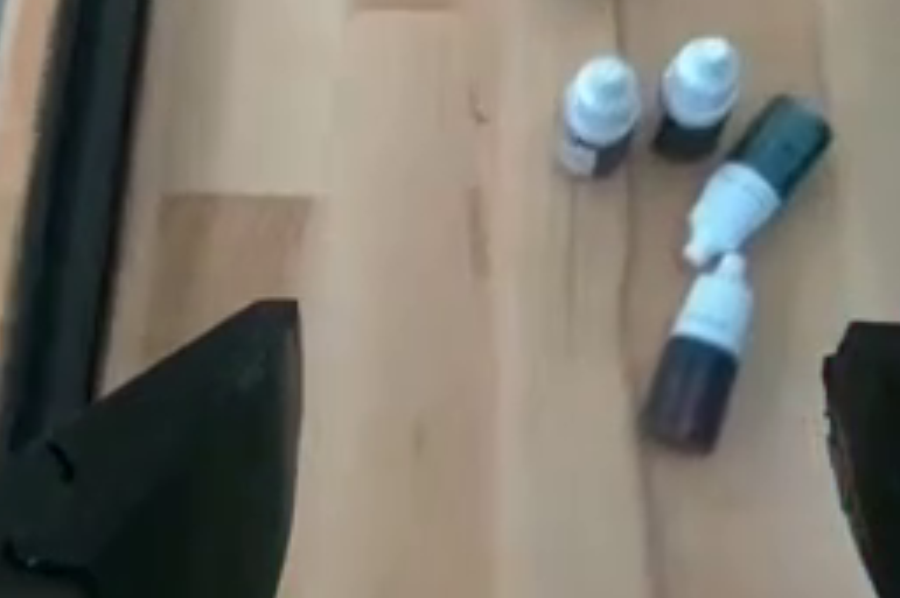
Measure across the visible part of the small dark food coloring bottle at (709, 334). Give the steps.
True size ≈ 4.8 cm
Endpoints: (672, 447), (735, 258)
Size in pixels = √((735 − 672)² + (447 − 258)²) = 199 px
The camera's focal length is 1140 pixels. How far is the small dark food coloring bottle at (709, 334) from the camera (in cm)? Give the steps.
Depth = focal length × true size ÷ size in pixels = 1140 × 4.8 ÷ 199 = 27.5 cm
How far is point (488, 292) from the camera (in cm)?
28.7
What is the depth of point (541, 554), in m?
0.265
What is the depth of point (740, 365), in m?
0.279
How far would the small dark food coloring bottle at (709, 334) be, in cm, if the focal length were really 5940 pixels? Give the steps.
Depth = focal length × true size ÷ size in pixels = 5940 × 4.8 ÷ 199 = 143.3 cm
